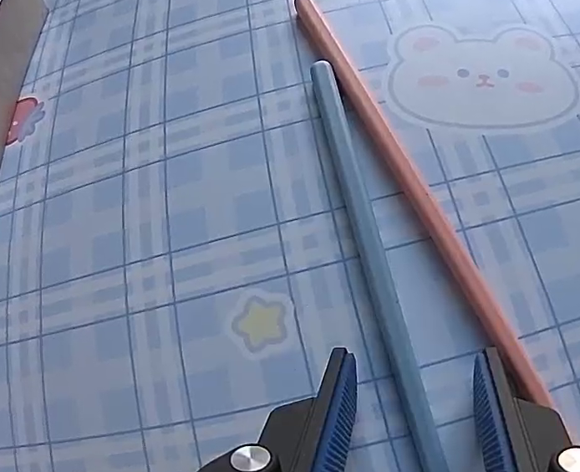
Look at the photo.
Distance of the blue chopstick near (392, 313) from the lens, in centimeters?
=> 13.0 centimeters
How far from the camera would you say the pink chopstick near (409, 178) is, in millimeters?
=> 144 millimeters
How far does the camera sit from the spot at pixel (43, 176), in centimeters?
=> 17.9 centimeters
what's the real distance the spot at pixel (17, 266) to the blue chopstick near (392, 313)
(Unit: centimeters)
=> 13.0 centimeters
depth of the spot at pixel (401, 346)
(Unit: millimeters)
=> 126 millimeters
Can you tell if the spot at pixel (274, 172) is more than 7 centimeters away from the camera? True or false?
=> true
